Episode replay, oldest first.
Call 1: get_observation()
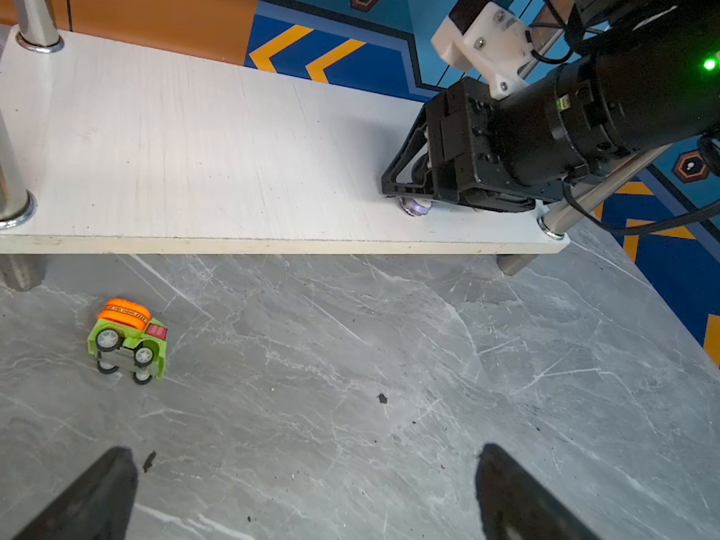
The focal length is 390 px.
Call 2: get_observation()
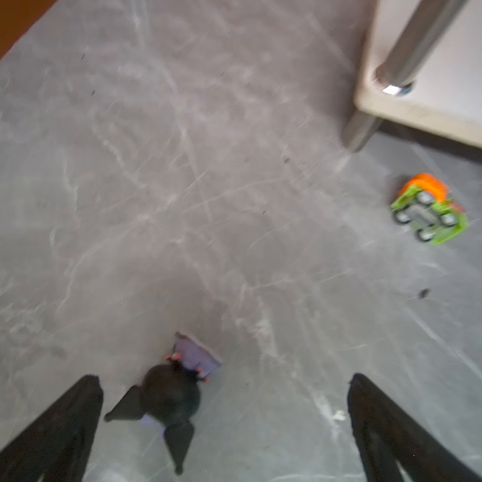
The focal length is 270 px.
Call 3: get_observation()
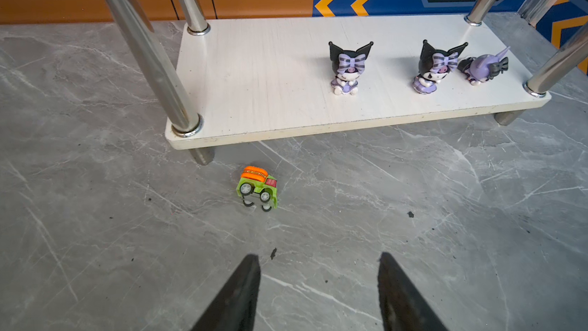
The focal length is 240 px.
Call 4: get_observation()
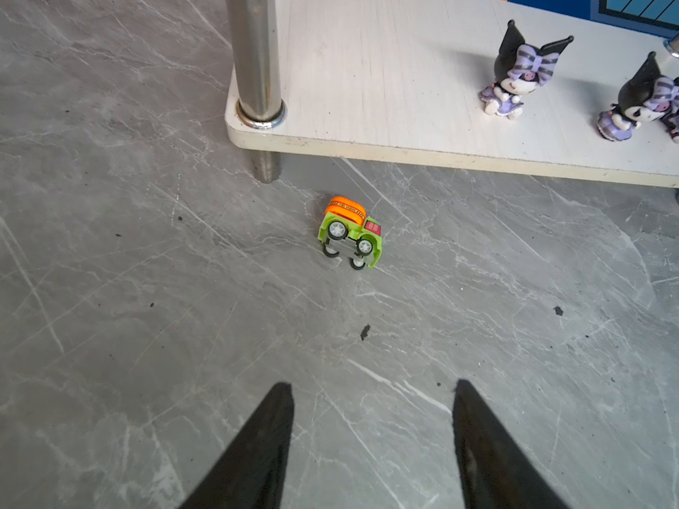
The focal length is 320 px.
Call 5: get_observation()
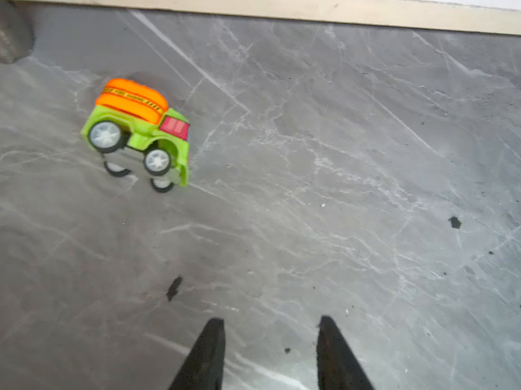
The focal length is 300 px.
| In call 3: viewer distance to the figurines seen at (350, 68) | 0.268 m |
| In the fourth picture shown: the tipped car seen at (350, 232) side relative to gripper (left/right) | left |
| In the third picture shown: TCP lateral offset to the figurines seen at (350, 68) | right 0.039 m |
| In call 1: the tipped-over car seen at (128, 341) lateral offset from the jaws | left 0.103 m |
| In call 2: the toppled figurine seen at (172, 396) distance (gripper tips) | 0.072 m |
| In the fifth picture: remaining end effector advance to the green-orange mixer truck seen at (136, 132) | 0.061 m |
